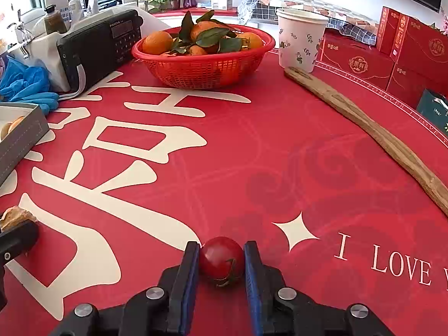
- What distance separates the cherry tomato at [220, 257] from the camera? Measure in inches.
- 4.3 in
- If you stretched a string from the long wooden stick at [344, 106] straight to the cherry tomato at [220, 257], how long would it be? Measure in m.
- 0.212 m
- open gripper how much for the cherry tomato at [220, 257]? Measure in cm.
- 2.4 cm
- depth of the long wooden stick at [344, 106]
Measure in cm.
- 22.1 cm
